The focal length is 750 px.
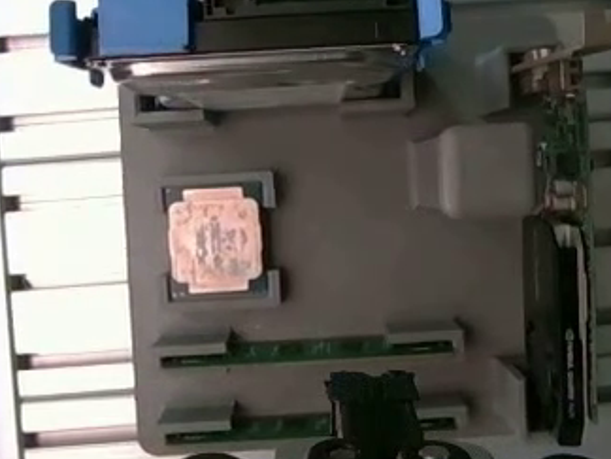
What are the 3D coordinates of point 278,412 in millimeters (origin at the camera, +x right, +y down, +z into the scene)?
(-13, 89, 373)

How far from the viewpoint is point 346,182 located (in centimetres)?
36.2

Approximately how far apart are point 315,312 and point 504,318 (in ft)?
0.302

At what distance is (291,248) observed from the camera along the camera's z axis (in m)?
0.365

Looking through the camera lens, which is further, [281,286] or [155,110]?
[281,286]

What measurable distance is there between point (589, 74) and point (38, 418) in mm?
328

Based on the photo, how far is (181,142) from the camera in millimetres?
363

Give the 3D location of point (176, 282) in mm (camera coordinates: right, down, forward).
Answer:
(-61, 25, 358)

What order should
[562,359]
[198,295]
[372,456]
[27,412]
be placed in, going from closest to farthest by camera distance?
[372,456], [562,359], [198,295], [27,412]

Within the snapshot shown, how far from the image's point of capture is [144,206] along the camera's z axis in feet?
1.204

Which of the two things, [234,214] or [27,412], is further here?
[27,412]

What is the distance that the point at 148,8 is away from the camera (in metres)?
0.210

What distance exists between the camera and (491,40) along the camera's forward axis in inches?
14.11

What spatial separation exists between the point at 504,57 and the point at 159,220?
0.591 feet

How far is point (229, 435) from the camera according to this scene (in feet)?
1.166

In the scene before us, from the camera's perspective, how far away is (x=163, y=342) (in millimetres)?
359

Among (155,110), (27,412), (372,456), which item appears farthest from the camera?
(27,412)

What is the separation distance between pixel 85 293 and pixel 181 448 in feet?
0.296

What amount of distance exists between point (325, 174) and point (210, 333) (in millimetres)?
95

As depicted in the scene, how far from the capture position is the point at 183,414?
1.198ft

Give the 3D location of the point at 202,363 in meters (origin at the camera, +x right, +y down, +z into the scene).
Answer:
(-0.047, 0.061, 0.349)

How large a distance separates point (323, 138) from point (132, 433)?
0.579 feet
